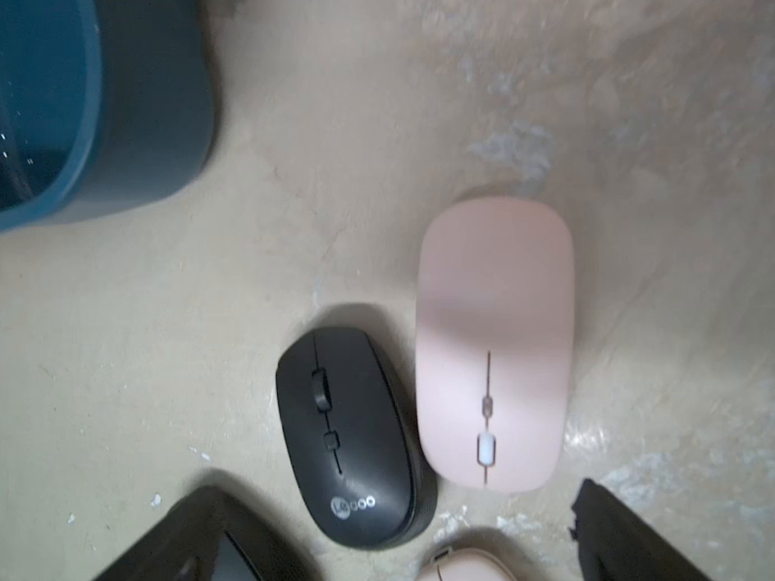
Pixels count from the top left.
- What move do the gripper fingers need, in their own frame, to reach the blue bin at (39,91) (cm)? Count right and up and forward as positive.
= [-19.1, 9.1, 16.0]
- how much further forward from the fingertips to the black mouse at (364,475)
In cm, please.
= 4.9
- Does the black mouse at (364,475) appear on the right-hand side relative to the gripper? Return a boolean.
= False
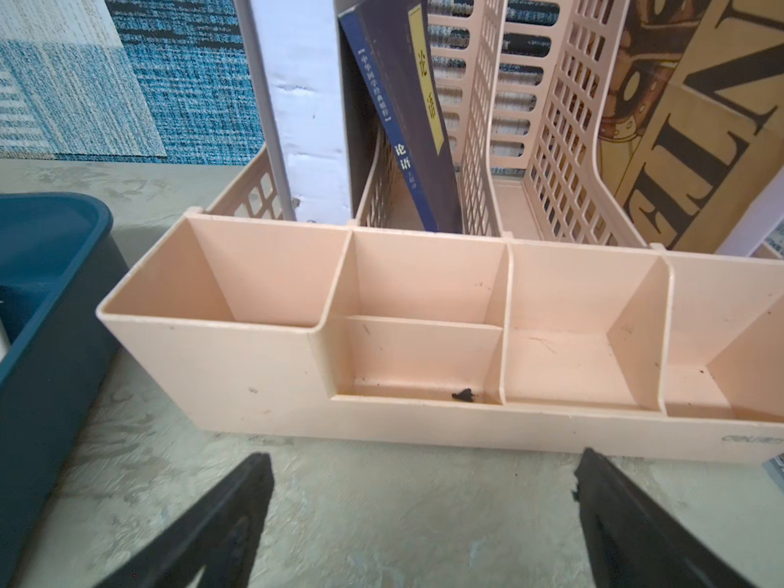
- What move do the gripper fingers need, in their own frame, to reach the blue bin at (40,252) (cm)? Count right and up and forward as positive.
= [-27.3, 0.8, 15.4]
